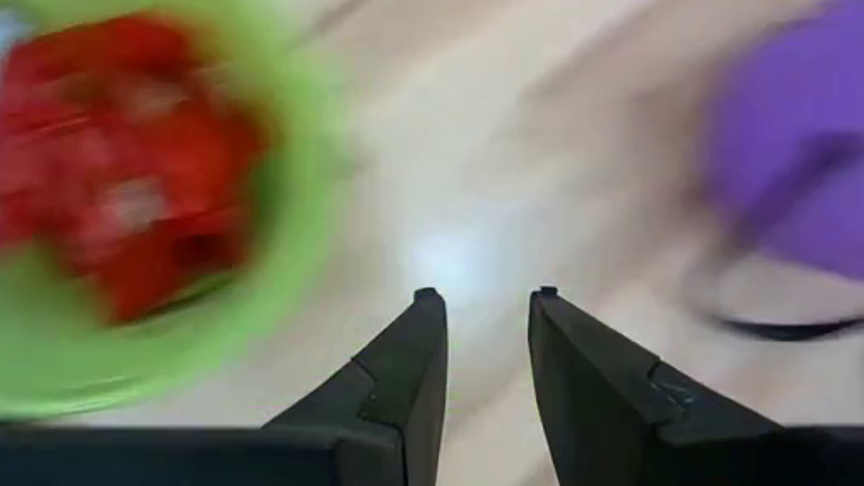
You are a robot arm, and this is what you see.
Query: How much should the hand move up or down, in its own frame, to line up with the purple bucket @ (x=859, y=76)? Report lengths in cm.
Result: 3.4 cm up
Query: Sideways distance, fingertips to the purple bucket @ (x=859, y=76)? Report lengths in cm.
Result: 16.4 cm right
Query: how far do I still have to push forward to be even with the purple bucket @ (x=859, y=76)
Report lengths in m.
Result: 0.135 m
